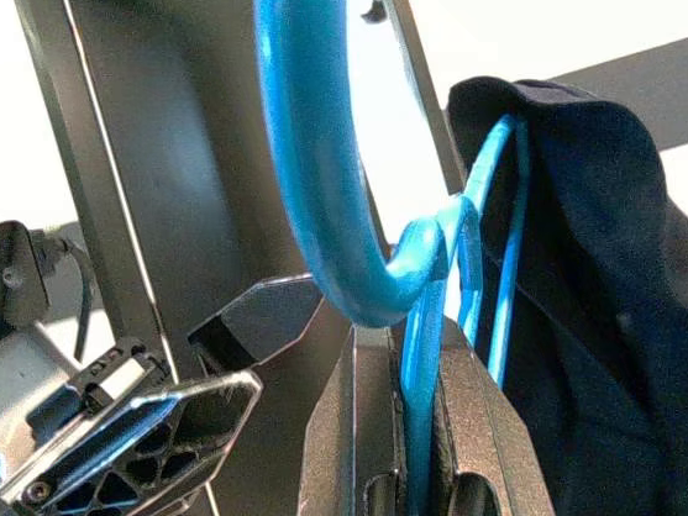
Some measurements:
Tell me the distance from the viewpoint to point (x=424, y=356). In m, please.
0.072

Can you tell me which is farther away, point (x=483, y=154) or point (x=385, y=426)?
point (x=483, y=154)

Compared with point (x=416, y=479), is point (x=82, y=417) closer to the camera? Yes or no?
No

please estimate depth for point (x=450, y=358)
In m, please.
0.078

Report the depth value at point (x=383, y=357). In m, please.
0.078

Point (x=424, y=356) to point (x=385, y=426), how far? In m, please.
0.011

